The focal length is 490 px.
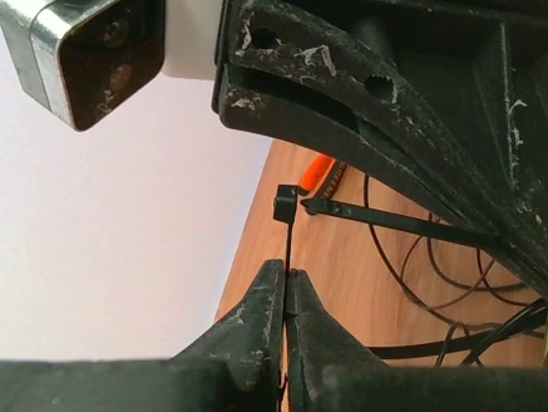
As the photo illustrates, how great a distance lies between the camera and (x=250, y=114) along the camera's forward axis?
14.9 cm

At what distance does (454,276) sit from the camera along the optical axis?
29.8 centimetres

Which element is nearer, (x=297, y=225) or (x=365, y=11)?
(x=365, y=11)

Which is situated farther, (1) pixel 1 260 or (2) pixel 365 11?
(1) pixel 1 260

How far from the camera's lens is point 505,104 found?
13.4 cm

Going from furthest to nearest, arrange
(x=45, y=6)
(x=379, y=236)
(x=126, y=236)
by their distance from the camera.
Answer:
(x=126, y=236)
(x=379, y=236)
(x=45, y=6)

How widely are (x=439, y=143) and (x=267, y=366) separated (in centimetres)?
7.9

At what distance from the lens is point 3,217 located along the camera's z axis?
0.561m

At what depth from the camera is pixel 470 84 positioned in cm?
14.2

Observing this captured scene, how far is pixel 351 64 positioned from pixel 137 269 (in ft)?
1.755

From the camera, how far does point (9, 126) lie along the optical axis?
59.6cm

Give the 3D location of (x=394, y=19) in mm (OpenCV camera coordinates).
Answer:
(33, -50, 132)

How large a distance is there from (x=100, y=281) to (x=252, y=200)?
235mm

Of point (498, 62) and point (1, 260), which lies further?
point (1, 260)

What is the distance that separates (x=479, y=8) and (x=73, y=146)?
0.580 meters

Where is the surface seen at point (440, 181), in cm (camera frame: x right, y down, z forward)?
(4.6, -0.7, 13.3)

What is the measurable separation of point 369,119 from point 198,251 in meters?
0.539

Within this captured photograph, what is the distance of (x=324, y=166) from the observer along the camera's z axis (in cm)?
50.8

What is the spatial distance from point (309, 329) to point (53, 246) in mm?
550

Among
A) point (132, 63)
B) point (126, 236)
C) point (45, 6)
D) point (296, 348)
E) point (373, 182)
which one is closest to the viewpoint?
point (296, 348)

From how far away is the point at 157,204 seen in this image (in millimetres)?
649

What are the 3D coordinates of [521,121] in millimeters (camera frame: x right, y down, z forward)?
(71, -24, 140)

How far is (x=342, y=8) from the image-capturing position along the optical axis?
0.128 m
